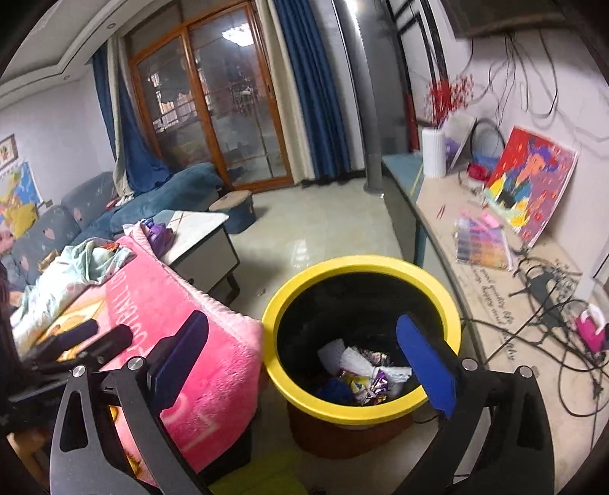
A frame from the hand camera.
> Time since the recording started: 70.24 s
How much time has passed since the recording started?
70.24 s
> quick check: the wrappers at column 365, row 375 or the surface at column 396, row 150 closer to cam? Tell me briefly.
The wrappers at column 365, row 375 is the nearer one.
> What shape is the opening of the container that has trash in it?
Round
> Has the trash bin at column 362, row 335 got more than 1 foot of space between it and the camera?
yes
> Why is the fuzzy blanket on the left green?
The fuzzy blanket on the left is pink, not green.
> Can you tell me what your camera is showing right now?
I see a living room with a yellow-rimmed bin holding some trash in front of me, a pink blanket on the left, a cluttered counter on the right, and blue curtains beside glass doors at the back.
